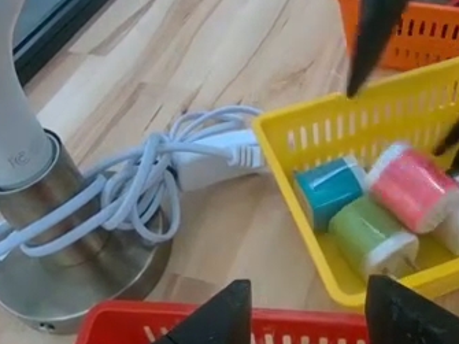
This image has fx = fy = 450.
the white plug @ (204,170) lateral offset from the jaws: 4.9 centimeters left
sideways and up-down fingertip shift to the yellow tray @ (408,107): 6.4 centimeters right; 3.1 centimeters up
the white plug @ (204,170) depth along approach from the gripper tips: 14.7 centimeters
end effector approach offset of the yellow tray: 15.4 centimeters
